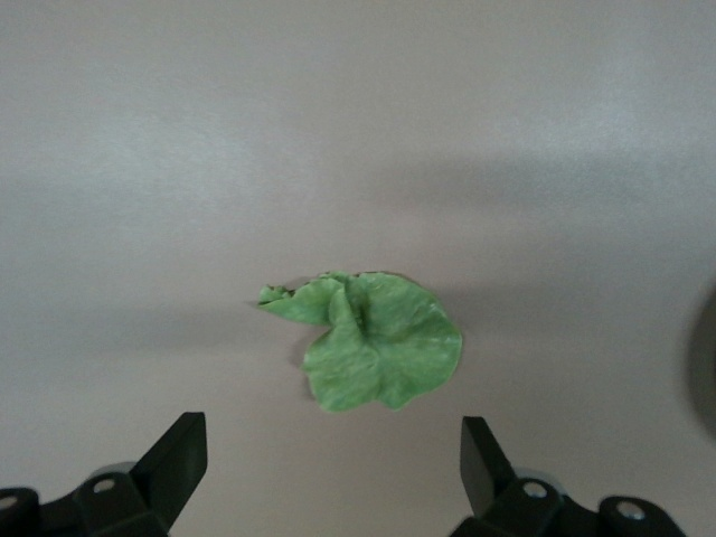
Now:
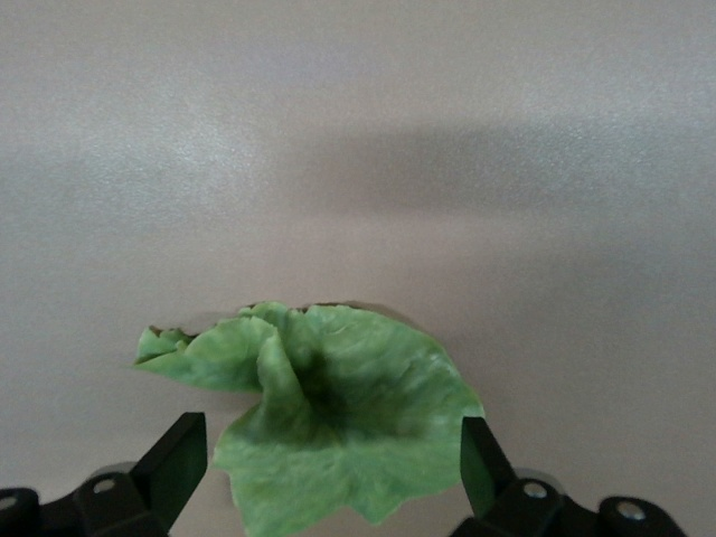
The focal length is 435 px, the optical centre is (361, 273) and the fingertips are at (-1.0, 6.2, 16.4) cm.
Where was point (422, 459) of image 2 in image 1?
[424, 363]
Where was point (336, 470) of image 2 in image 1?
[374, 369]
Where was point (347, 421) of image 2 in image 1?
[381, 339]
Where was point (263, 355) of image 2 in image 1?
[333, 300]
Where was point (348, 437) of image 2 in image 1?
[382, 349]
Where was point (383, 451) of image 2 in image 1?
[402, 358]
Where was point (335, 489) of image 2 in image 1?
[373, 381]
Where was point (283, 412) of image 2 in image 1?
[344, 334]
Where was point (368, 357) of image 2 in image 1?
[394, 302]
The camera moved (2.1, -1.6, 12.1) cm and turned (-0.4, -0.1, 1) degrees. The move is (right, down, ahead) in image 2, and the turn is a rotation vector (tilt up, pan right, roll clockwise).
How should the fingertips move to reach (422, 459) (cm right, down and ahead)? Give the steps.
In image 1: (424, 363)
Lens distortion: small
Corrected for the turn = (424, 363) rotated by (0.4, 0.1, -1) degrees = (426, 359)
Shift in y = 359 − 459 = -100 px
Pixels from centre = 359 − 273 = 86 px
Depth = (focal length × move down − pixels from centre × move ahead) ÷ shift = (435 × (-1.6) − 86 × 12.1) ÷ (-100) = (-696 − 1040.6) ÷ (-100) = -1736.6 ÷ (-100) = 17.4 cm
Right of the camera = (x − centre x) × depth ÷ focal length = (422 − 361) × 17.4 ÷ 435 = 2.4 cm
Down from the camera = (y − centre y) × depth ÷ focal length = (459 − 273) × 17.4 ÷ 435 = 7.4 cm
From the fingertips = (right, down, depth) − fingertips = (2.4, 7.4, 17.4) − (-1.0, 6.2, 16.4) = (3.4, 1.2, 1.0) cm
If I closed now, would that point be between the fingertips? maybe
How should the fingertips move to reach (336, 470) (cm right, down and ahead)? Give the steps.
In image 1: (374, 369)
Lens distortion: small
Corrected for the turn = (374, 369) rotated by (0.4, 0.1, -1) degrees = (376, 366)
Shift in y = 366 − 470 = -104 px
Pixels from centre = 366 − 273 = 93 px
Depth = (focal length × move down − pixels from centre × move ahead) ÷ shift = (435 × (-1.6) − 93 × 12.1) ÷ (-104) = (-696 − 1125.3) ÷ (-104) = -1821.3 ÷ (-104) = 17.5 cm
Right of the camera = (x − centre x) × depth ÷ focal length = (336 − 361) × 17.5 ÷ 435 = -1.0 cm
Down from the camera = (y − centre y) × depth ÷ focal length = (470 − 273) × 17.5 ÷ 435 = 7.9 cm
From the fingertips = (right, down, depth) − fingertips = (-1.0, 7.9, 17.5) − (-1.0, 6.2, 16.4) = (0.0, 1.7, 1.1) cm
If I closed now, would that point be between the fingertips? no
